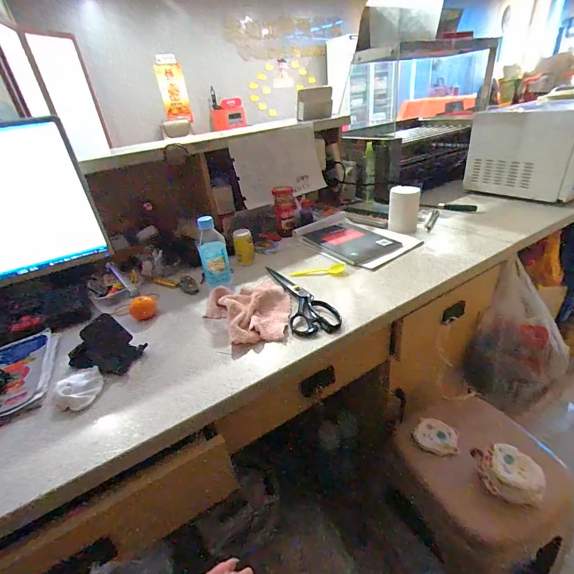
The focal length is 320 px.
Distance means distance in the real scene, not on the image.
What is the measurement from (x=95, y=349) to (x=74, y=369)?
48 mm

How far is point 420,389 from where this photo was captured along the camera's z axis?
79.5cm

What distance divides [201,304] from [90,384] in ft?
0.832

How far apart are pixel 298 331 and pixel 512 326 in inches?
27.44

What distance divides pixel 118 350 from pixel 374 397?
576 mm

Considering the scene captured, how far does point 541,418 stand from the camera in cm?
121.4

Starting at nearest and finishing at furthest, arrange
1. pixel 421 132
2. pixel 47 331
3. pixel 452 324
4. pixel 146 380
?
pixel 146 380, pixel 47 331, pixel 452 324, pixel 421 132

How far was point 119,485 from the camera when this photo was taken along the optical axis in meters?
0.443

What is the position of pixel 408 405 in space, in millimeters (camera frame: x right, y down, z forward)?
(298, 292, 799)

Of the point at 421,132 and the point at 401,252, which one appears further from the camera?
the point at 421,132

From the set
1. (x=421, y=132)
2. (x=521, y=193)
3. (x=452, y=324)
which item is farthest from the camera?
(x=421, y=132)

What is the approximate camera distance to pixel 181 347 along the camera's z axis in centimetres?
59.4

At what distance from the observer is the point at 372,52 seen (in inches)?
40.13

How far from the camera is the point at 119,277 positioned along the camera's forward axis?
785 mm

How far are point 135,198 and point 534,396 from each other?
1.182 metres

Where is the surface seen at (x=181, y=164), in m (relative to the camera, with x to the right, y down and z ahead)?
(-0.291, -0.338, 0.897)

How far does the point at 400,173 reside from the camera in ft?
3.748

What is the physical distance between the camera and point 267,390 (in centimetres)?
53.0

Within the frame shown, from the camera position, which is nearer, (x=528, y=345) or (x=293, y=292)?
(x=293, y=292)

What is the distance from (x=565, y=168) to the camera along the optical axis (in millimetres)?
912

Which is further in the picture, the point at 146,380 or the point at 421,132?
the point at 421,132

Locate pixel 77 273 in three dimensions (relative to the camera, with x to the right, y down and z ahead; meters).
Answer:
(-0.552, -0.037, 0.853)

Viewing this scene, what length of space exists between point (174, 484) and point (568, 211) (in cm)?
119.0
